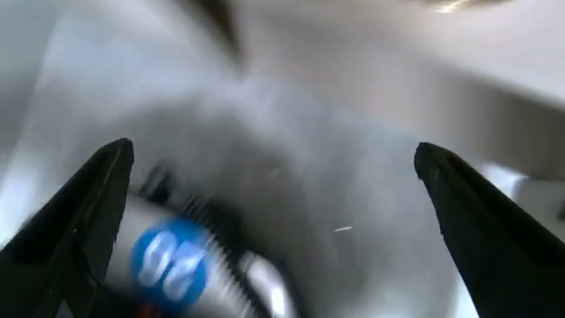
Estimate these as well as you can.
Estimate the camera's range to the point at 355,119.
about 61.7 centimeters
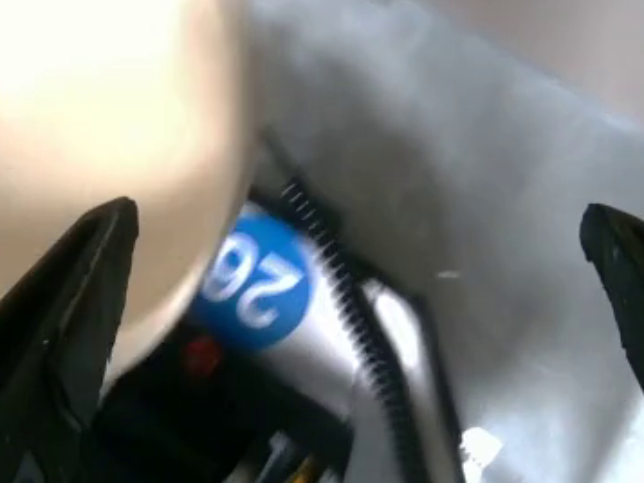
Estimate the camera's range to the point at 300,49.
about 62.9 centimeters
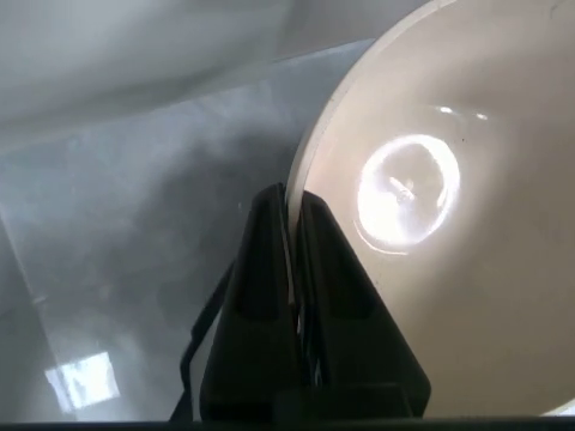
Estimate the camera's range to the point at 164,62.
about 29.5 centimeters
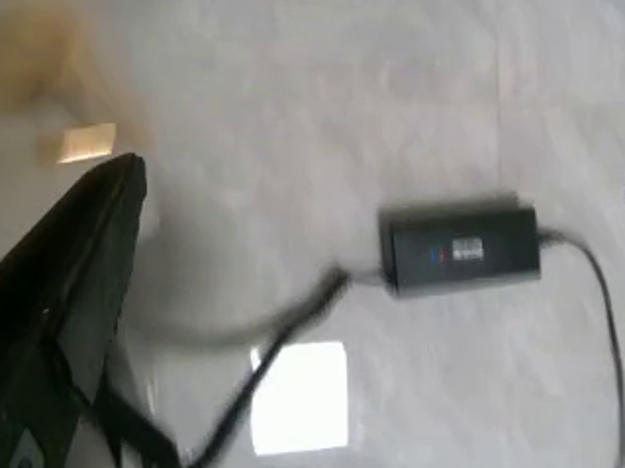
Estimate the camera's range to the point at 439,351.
about 91.3 centimeters
